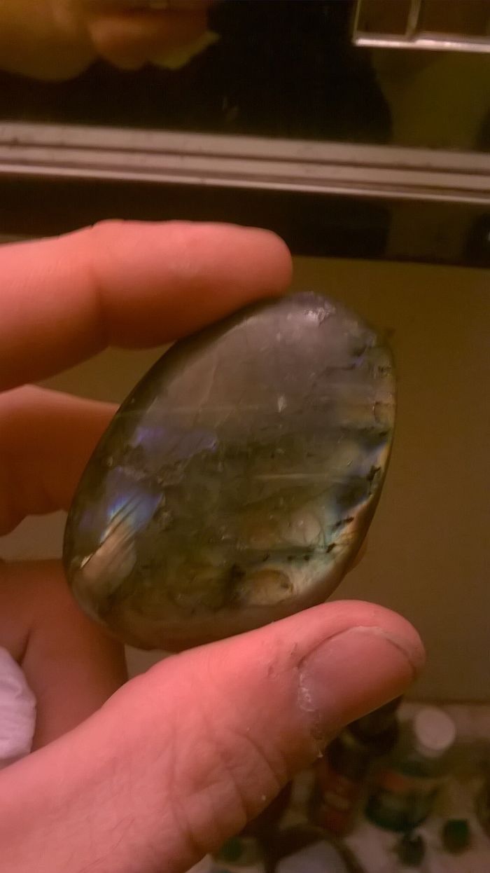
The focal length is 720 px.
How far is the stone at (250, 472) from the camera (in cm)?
11.2
